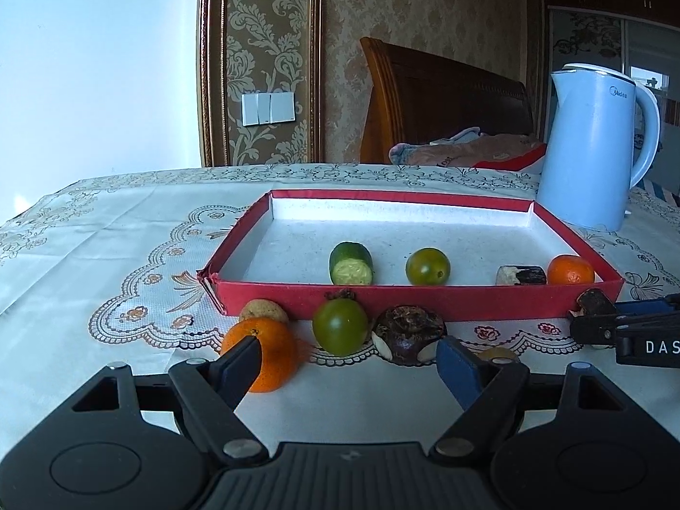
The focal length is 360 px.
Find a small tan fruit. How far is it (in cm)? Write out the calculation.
Position in the image: (263, 311)
Edge pixels: (241, 309), (284, 311)
Span in pixels = sqrt((284 - 241)**2 + (311 - 309)**2) = 43 px
Physical span ~ 2.7 cm
Distance from the camera = focal length * physical span / span in pixels = 360 * 2.7 / 43 = 22.6 cm
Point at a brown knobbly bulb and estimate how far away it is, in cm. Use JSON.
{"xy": [408, 333], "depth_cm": 20.4}
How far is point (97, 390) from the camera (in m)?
0.07
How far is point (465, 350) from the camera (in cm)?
12.2
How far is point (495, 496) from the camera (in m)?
0.05
